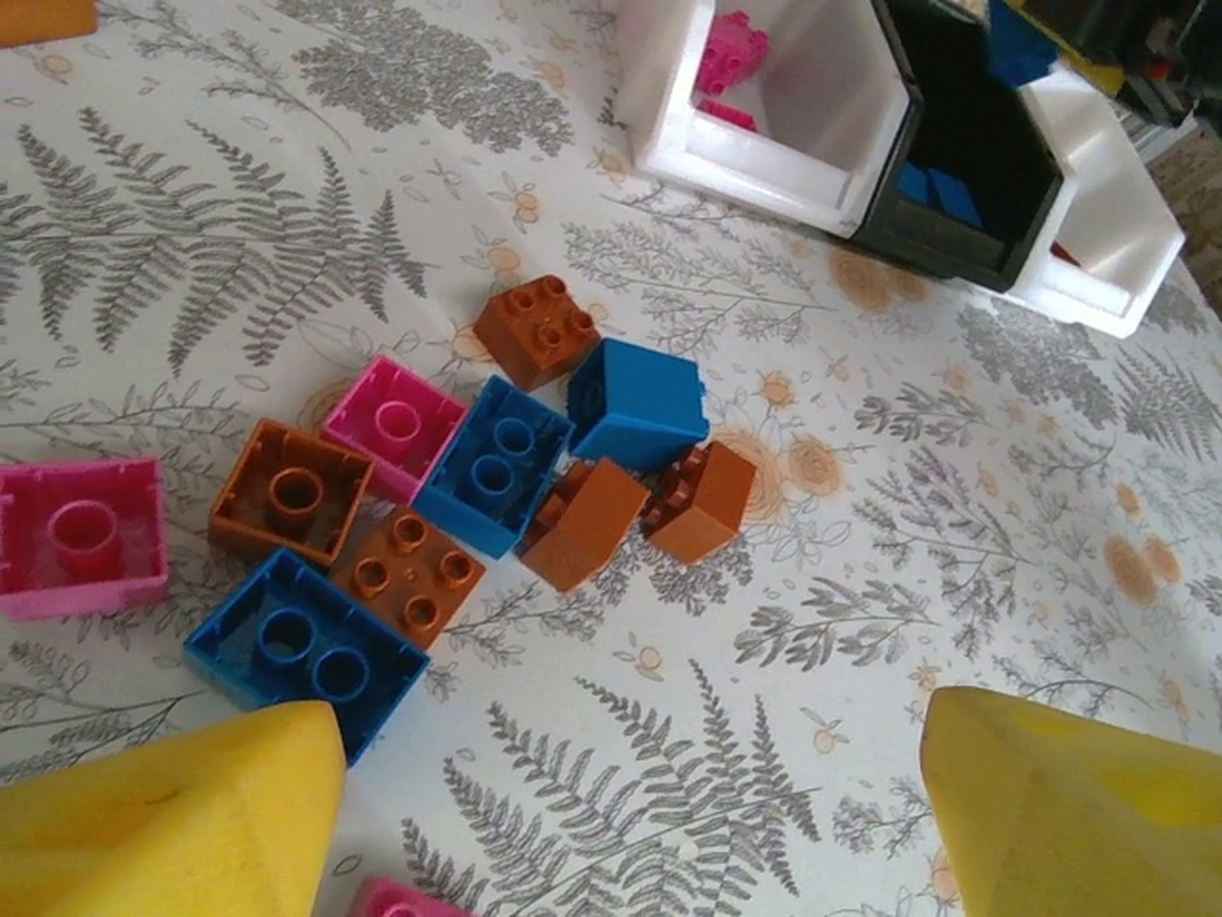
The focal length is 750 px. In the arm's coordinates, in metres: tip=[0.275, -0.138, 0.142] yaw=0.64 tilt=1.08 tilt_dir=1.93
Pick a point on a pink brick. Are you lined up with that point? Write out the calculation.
Pink brick: at (83, 524)
Going straight down, the gripper lands at: (400, 829)
Error right in the image ≈ -0.089 m
Error up in the image ≈ 0.058 m
Image right, in the arm's axes = (cos(yaw), sin(yaw)) = (cos(0.64), sin(0.64)) = (0.802, 0.597)
Image up, in the arm's axes = (-sin(yaw), cos(yaw)) = (-0.597, 0.802)
Move = error right × image right + error up × image up = -0.089 × (0.802, 0.597) + 0.058 × (-0.597, 0.802) = (-0.106, -0.007) m
Goal = tip + move = (0.275, -0.138) + (-0.106, -0.007) = (0.169, -0.145) m
Length of the move = √((-0.106)² + (-0.007)²) = 0.106 m
Lined up (within 0.02 m)? 0.106 ≥ 0.02, so no
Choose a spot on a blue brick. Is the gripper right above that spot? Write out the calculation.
Blue brick: at (291, 639)
Going straight down, the gripper lands at: (400, 829)
Error right in the image ≈ -0.037 m
Error up in the image ≈ 0.040 m
Image right, in the arm's axes = (cos(yaw), sin(yaw)) = (cos(0.64), sin(0.64)) = (0.802, 0.597)
Image up, in the arm's axes = (-sin(yaw), cos(yaw)) = (-0.597, 0.802)
Move = error right × image right + error up × image up = -0.037 × (0.802, 0.597) + 0.040 × (-0.597, 0.802) = (-0.054, 0.010) m
Goal = tip + move = (0.275, -0.138) + (-0.054, 0.010) = (0.221, -0.128) m
Length of the move = √((-0.054)² + 0.010²) = 0.055 m
Lined up (within 0.02 m)? 0.055 ≥ 0.02, so no
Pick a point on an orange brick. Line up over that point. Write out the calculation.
Orange brick: at (531, 325)
Going straight down, the gripper lands at: (400, 829)
Error right in the image ≈ 0.016 m
Error up in the image ≈ 0.157 m
Image right, in the arm's axes = (cos(yaw), sin(yaw)) = (cos(0.64), sin(0.64)) = (0.802, 0.597)
Image up, in the arm's axes = (-sin(yaw), cos(yaw)) = (-0.597, 0.802)
Move = error right × image right + error up × image up = 0.016 × (0.802, 0.597) + 0.157 × (-0.597, 0.802) = (-0.081, 0.135) m
Goal = tip + move = (0.275, -0.138) + (-0.081, 0.135) = (0.194, -0.003) m
Length of the move = √((-0.081)² + 0.135²) = 0.157 m
Lined up before the move (within 0.02 m)? 0.157 ≥ 0.02, so no
